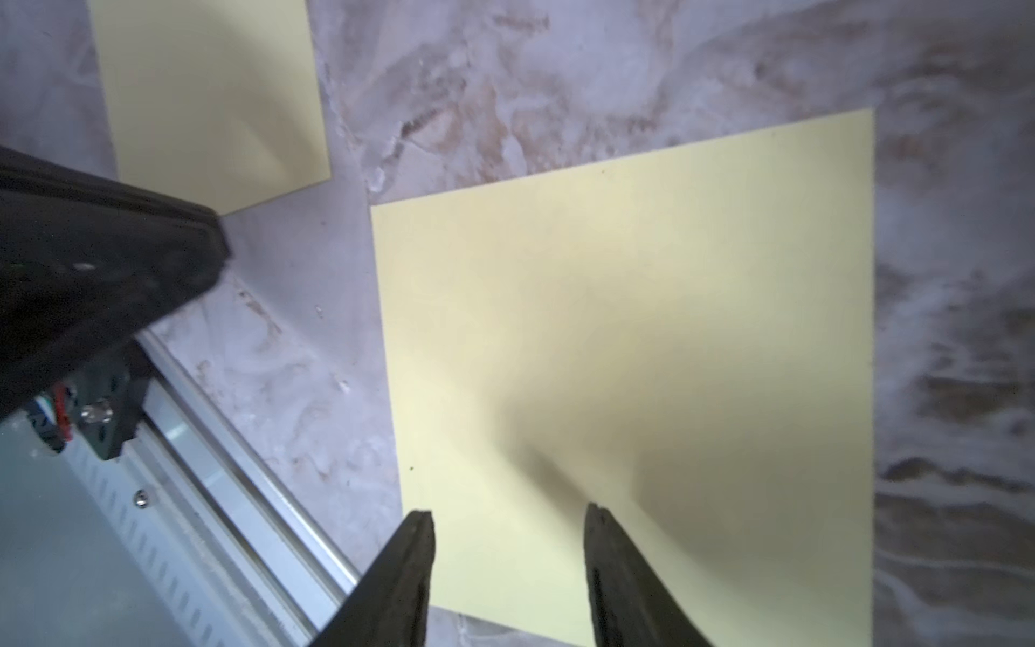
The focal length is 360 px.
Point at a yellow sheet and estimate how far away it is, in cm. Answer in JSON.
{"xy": [627, 311], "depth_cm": 10.6}
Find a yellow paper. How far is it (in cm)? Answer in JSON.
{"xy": [206, 66], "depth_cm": 15.9}
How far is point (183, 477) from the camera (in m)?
0.196
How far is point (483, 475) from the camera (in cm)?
12.9
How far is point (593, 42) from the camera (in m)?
0.102
